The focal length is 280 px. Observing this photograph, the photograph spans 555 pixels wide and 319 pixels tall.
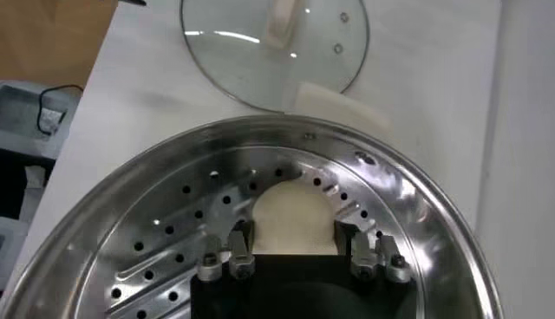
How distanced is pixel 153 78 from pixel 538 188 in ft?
2.066

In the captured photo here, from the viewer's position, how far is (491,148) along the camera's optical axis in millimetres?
463

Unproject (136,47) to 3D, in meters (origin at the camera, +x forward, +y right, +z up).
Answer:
(0.385, -0.197, 0.155)

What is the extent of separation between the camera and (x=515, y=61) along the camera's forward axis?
49.0 centimetres

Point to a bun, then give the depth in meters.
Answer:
(292, 215), 0.233 meters

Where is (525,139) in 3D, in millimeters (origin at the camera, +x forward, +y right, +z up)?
(475, 414, 35)

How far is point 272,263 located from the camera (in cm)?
15.9

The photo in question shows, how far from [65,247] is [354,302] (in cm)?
18.1

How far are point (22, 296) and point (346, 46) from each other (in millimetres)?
446

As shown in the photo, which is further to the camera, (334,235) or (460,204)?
(460,204)

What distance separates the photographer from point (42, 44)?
3.478 feet

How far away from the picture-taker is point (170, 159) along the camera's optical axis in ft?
0.694

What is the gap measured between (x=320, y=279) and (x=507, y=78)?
53.9 centimetres

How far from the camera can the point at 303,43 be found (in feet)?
1.397

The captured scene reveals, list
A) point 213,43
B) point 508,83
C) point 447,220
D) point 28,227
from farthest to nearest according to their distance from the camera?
point 28,227 > point 508,83 > point 213,43 > point 447,220

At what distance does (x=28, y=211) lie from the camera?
2.425 ft

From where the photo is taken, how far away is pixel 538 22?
514 mm

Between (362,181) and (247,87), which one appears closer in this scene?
(362,181)
